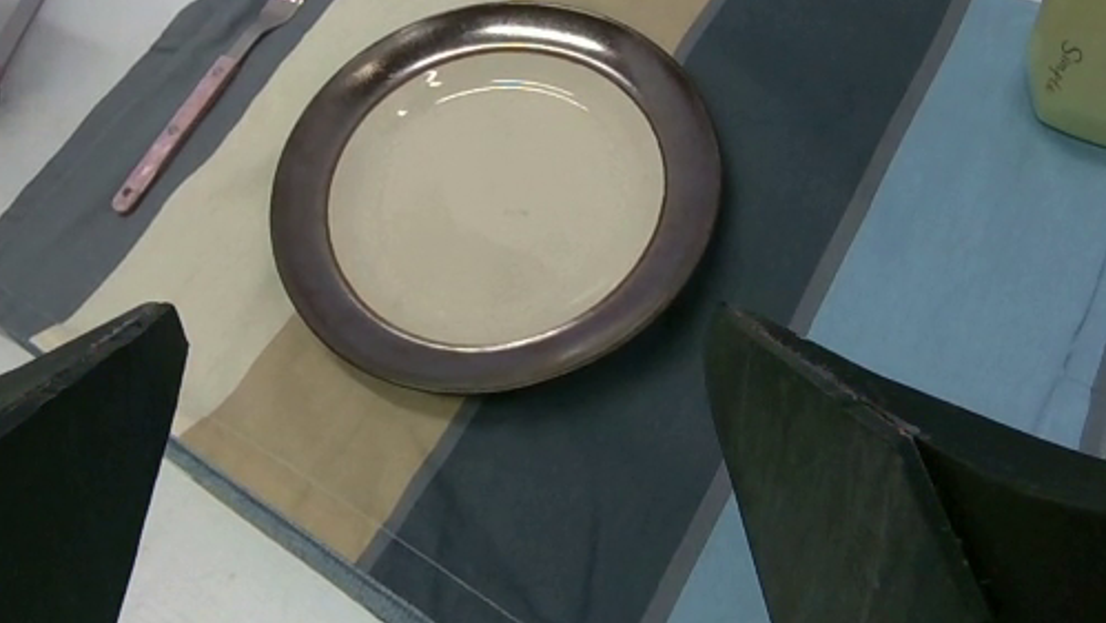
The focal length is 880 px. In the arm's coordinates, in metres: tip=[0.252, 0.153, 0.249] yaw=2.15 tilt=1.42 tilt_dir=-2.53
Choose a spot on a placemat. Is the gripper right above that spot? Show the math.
Placemat: at (546, 535)
Going straight down, the gripper lands at: (574, 568)
Offset right in the image ≈ -0.010 m
Offset up in the image ≈ 0.014 m
Image right, in the arm's axes = (cos(yaw), sin(yaw)) = (cos(2.15), sin(2.15)) = (-0.547, 0.837)
Image up, in the arm's axes = (-sin(yaw), cos(yaw)) = (-0.837, -0.547)
Move = offset right × image right + offset up × image up = -0.010 × (-0.547, 0.837) + 0.014 × (-0.837, -0.547) = (-0.006, -0.016) m
Target = tip + move = (0.252, 0.153) + (-0.006, -0.016) = (0.246, 0.137) m
Length of the move = √((-0.006)² + (-0.016)²) = 0.017 m
Lined up (within 0.02 m)? 0.017 < 0.02, so yes
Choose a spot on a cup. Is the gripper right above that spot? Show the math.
Cup: at (1093, 41)
Going straight down, the gripper lands at: (574, 568)
Offset right in the image ≈ 0.230 m
Offset up in the image ≈ 0.180 m
Image right, in the arm's axes = (cos(yaw), sin(yaw)) = (cos(2.15), sin(2.15)) = (-0.547, 0.837)
Image up, in the arm's axes = (-sin(yaw), cos(yaw)) = (-0.837, -0.547)
Move = offset right × image right + offset up × image up = 0.230 × (-0.547, 0.837) + 0.180 × (-0.837, -0.547) = (-0.276, 0.094) m
Target = tip + move = (0.252, 0.153) + (-0.276, 0.094) = (-0.024, 0.247) m
Length of the move = √((-0.276)² + 0.094²) = 0.292 m
Lined up (within 0.02 m)? 0.292 ≥ 0.02, so no
